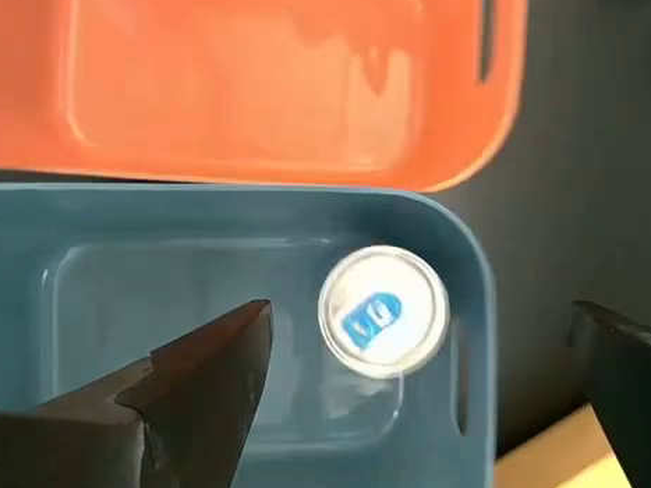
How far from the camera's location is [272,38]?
318mm

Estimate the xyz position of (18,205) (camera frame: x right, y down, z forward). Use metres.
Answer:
(-0.142, -0.018, 0.227)

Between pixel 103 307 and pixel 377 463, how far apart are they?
211 millimetres

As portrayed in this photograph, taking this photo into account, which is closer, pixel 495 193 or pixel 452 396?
pixel 452 396

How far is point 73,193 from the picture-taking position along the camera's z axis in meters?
0.208

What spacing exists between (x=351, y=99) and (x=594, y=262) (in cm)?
21.9

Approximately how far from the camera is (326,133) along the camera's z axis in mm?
316

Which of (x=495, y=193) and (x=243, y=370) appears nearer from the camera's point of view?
(x=243, y=370)

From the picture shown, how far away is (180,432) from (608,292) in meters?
0.348

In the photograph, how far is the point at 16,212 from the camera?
23.7 centimetres

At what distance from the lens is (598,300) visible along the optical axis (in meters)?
0.323

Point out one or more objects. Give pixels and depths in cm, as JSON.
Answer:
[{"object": "blue can", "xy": [382, 311], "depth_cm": 18.6}]

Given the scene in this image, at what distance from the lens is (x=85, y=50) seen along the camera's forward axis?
1.031ft

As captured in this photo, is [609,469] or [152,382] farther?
[609,469]

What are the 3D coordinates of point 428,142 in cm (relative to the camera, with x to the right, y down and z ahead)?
(7.0, -6.8, 29.9)

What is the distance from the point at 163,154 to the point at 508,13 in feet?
0.749

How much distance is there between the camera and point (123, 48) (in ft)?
1.037

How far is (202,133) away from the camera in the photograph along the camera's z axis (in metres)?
0.316
